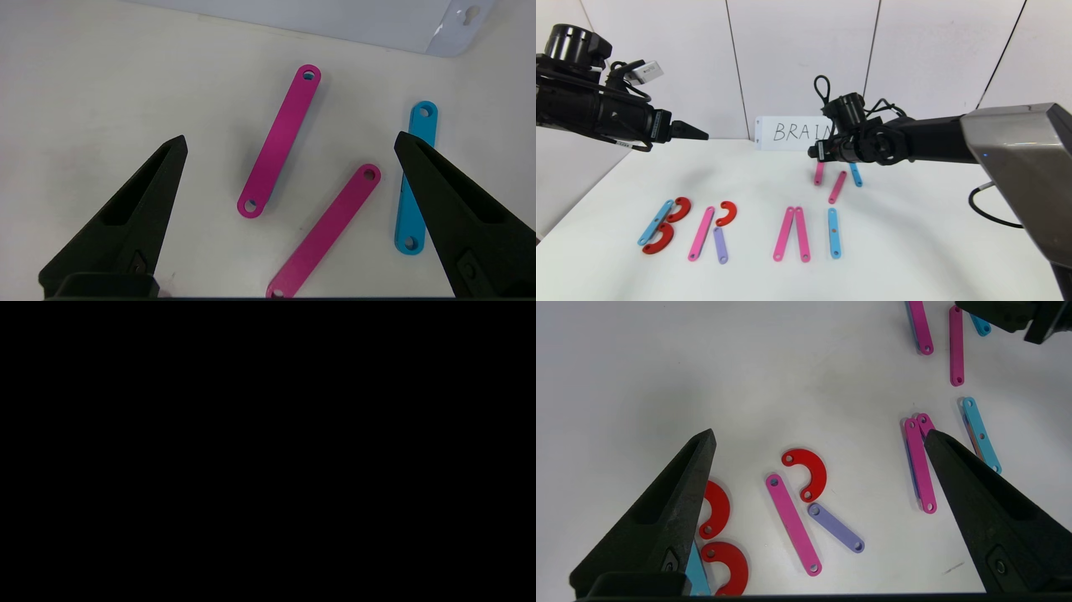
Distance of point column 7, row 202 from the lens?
approximately 233 millimetres
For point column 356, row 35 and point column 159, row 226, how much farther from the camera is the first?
approximately 131 millimetres
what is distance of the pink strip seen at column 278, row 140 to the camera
approximately 210 millimetres
